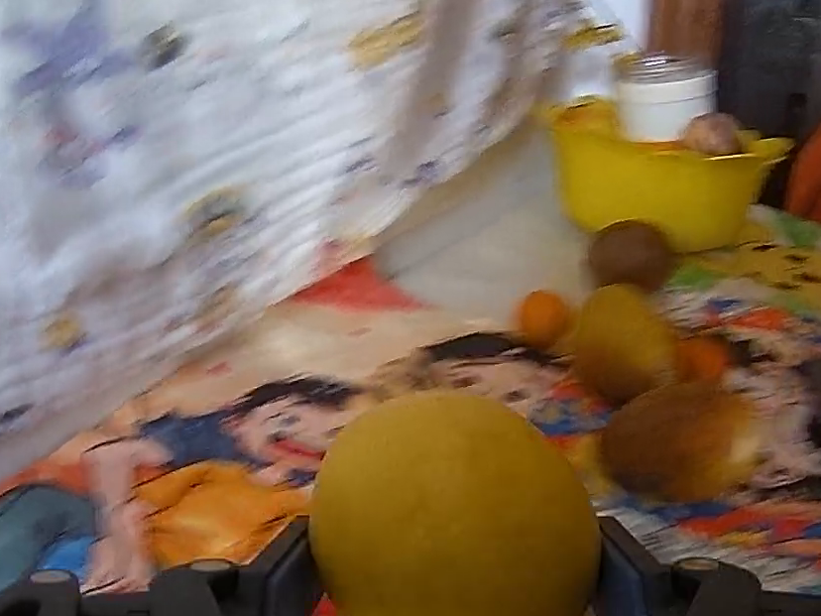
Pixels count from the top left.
- For a 8 centimetres opening, is the brownish-yellow fruit located at x=686, y=441 narrow enough?
A: Yes
B: No
- A
- Is the yellow bowl located at x=697, y=199 farther from the camera than the round yellow fruit located at x=455, y=540, or is it the other way around?
A: the yellow bowl
B: the round yellow fruit
- A
